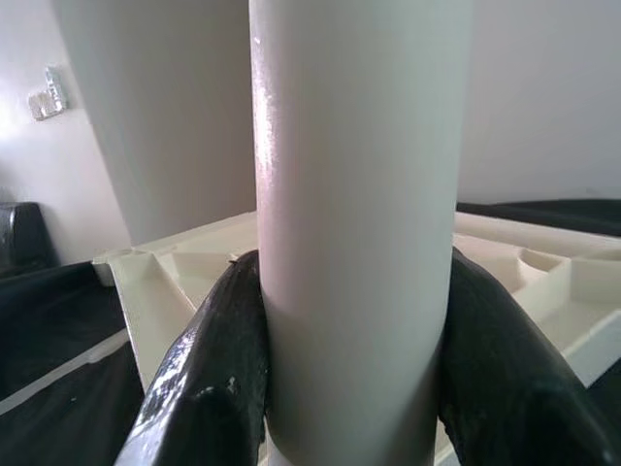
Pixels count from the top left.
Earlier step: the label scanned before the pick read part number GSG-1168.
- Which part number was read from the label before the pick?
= GSG-1168
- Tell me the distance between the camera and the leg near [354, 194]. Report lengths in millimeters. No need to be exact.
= 59
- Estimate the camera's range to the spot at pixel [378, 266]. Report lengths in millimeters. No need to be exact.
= 61
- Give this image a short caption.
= Pale cylinder between black gripper fingers
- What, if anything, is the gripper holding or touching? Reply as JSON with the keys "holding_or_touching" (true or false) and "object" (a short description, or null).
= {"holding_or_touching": true, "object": "smooth whitish cylinder"}
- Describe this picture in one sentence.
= A close-up wrist-camera view shows a smooth, pale cylinder between two black gripper fingers, with a cream-coloured, compartmented object and a black surface behind it.
